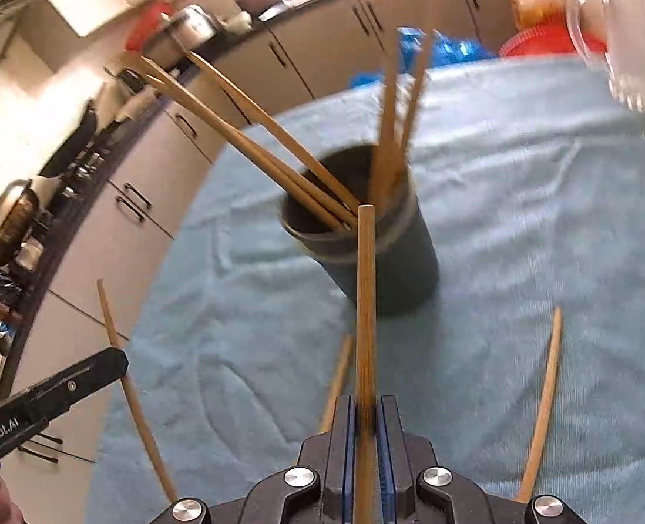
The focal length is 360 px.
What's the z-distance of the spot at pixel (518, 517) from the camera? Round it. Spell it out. Six centimetres
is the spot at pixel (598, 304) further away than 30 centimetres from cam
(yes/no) No
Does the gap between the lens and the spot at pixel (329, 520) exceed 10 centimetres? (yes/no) No
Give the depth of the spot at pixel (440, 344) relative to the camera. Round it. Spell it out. Twenty-two centimetres
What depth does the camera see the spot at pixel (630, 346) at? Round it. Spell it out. Sixteen centimetres
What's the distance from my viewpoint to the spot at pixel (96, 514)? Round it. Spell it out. Twenty-seven centimetres
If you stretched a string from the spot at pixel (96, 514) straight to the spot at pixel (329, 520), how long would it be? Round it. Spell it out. Forty centimetres
